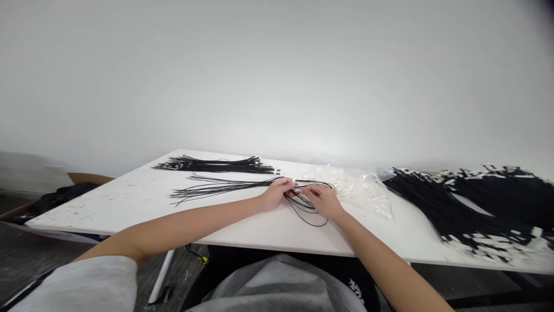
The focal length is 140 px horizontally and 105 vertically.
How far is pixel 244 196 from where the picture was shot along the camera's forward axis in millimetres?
339

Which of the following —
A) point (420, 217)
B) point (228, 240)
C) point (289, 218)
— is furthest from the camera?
point (420, 217)

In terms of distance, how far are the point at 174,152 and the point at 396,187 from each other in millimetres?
886

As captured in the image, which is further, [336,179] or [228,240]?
[336,179]

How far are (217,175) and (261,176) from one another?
14.6 centimetres

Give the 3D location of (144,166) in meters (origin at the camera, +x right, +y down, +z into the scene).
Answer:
(-0.456, 0.054, 0.450)

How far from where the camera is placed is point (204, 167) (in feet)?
1.585

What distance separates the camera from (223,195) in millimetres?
354

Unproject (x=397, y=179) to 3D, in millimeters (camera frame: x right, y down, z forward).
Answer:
(454, 130, 536)

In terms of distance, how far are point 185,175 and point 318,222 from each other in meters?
0.433

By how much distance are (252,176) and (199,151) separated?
304mm

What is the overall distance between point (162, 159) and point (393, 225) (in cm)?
78.4

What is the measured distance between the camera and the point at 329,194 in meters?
0.321

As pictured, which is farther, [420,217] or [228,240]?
[420,217]

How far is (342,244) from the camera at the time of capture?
0.961 feet

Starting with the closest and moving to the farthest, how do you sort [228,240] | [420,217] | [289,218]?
[228,240] < [289,218] < [420,217]

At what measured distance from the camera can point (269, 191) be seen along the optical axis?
338 mm

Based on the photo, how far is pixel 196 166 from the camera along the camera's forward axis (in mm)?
483

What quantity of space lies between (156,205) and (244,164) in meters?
0.280

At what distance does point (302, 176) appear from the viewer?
488mm

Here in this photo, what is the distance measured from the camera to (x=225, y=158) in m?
0.559

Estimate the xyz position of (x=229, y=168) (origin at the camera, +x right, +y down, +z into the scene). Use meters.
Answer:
(-0.192, 0.065, 0.496)
